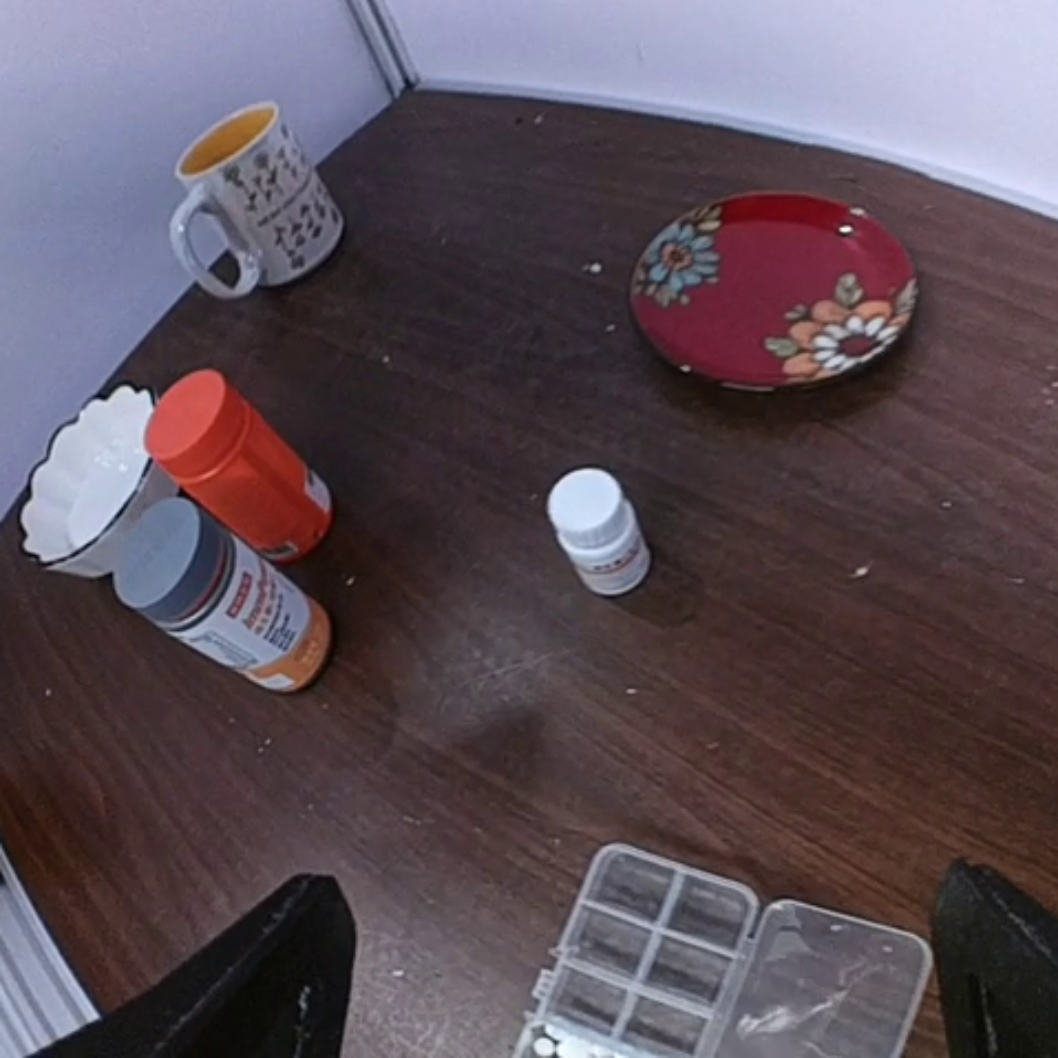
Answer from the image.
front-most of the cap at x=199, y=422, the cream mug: the cap
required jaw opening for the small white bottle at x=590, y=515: 3.2 cm
